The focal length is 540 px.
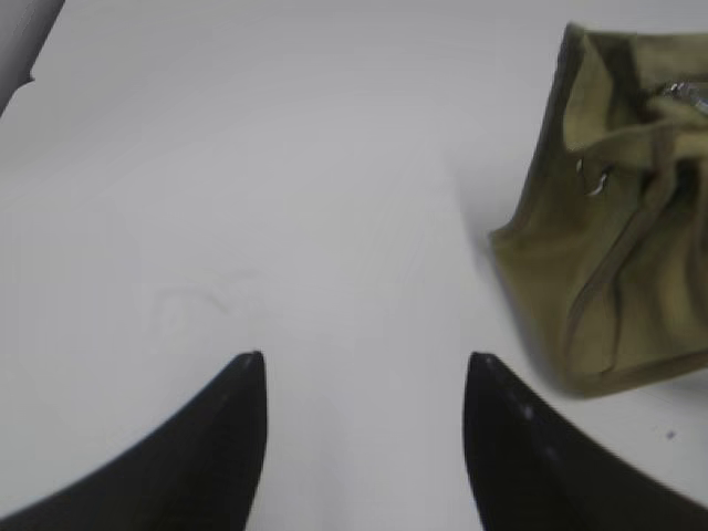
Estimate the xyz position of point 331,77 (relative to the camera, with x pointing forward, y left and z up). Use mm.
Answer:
(693, 29, 215)

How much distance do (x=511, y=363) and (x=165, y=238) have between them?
324 mm

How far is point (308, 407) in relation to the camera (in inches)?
15.53

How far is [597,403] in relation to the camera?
0.395 m

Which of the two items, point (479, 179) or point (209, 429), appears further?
point (479, 179)

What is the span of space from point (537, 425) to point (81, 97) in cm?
71.4

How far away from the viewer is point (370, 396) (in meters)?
0.399

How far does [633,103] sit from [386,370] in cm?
24.4

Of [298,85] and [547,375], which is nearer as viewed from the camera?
[547,375]

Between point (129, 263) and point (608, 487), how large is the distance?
476mm

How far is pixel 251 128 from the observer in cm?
62.0

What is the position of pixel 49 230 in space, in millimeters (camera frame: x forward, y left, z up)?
(515, 286, 16)

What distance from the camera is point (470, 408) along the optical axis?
0.113 metres

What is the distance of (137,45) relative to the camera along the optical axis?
0.749m

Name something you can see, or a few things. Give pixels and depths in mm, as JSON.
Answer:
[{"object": "yellow bag", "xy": [620, 245], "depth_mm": 305}]

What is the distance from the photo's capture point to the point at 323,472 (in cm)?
36.3

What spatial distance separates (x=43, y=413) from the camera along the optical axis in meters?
0.393
